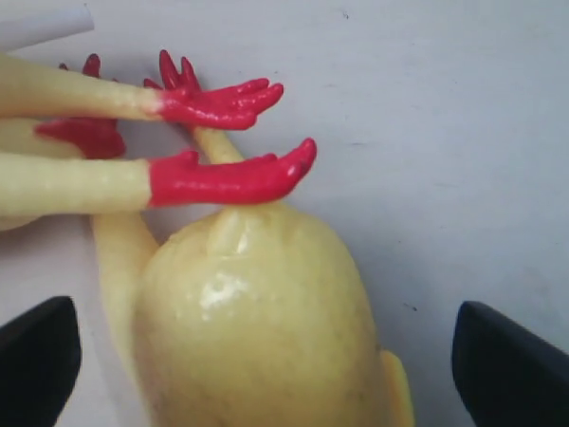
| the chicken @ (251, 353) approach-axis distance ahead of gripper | 0.7 cm. |
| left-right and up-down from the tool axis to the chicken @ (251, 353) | Left 0.5 cm, then down 1.2 cm. |
